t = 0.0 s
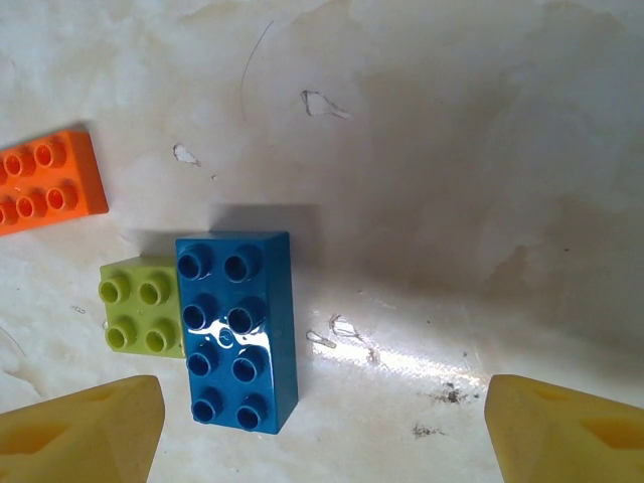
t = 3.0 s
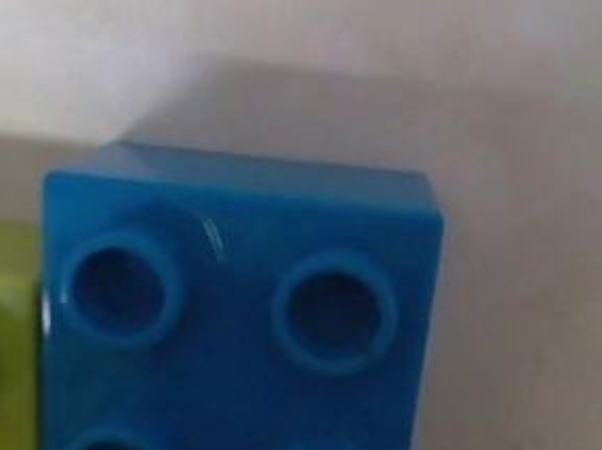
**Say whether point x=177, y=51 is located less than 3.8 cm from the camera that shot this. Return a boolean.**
False

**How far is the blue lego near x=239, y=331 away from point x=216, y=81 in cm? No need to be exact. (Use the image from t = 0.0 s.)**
It comes to 8 cm.

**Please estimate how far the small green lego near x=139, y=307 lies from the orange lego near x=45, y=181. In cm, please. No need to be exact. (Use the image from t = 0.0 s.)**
Just about 6 cm.

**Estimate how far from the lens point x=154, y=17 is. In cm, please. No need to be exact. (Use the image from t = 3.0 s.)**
Depth: 8 cm.

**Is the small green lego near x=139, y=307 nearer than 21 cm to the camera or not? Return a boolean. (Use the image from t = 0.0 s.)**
True

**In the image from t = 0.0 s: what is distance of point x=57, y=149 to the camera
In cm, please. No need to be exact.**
It's roughly 14 cm from the lens.

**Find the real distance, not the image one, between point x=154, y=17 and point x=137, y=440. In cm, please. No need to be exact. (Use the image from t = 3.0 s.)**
I'd say 4 cm.

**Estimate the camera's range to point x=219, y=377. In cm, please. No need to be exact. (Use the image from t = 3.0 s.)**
Somewhere near 7 cm.

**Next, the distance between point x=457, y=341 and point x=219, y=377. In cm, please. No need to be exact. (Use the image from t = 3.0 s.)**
About 3 cm, straight-line.

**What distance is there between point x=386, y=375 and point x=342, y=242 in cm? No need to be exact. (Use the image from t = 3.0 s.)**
1 cm or so.

